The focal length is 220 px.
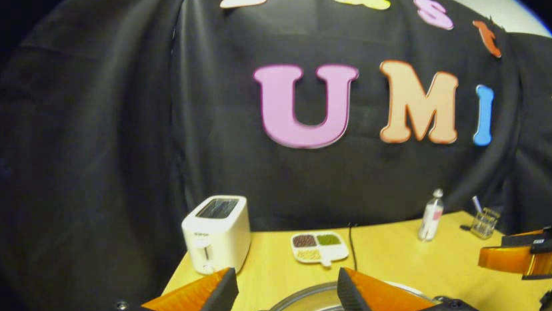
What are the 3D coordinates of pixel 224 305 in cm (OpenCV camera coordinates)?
(-3.2, 9.7, 9.2)

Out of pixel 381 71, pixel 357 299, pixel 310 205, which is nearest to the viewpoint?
pixel 357 299

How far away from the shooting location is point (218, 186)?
2.308 feet

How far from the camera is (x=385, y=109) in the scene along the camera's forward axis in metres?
0.597

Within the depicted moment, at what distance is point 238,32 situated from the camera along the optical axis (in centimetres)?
61.0

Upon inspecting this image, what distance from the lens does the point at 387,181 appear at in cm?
65.5

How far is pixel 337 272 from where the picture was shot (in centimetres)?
43.0

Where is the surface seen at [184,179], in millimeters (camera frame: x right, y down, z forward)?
(-313, 87, 674)

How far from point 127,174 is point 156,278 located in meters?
0.352

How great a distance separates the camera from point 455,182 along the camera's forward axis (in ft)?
2.060

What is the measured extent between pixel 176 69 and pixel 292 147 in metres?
0.504

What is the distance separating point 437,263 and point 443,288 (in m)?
0.112

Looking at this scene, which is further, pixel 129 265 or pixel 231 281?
pixel 129 265

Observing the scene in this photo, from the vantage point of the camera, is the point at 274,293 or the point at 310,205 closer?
the point at 274,293

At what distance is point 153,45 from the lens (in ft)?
1.648

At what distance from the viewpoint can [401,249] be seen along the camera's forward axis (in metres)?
0.493

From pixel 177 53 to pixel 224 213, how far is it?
619 millimetres

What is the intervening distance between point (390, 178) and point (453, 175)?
0.985ft

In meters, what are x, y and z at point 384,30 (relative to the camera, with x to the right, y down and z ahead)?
(0.358, -0.511, 0.547)

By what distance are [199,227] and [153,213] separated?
0.230 m

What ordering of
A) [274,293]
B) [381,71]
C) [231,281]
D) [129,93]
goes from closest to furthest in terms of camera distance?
[231,281]
[274,293]
[129,93]
[381,71]

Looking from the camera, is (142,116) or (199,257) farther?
(142,116)

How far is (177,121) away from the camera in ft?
2.114
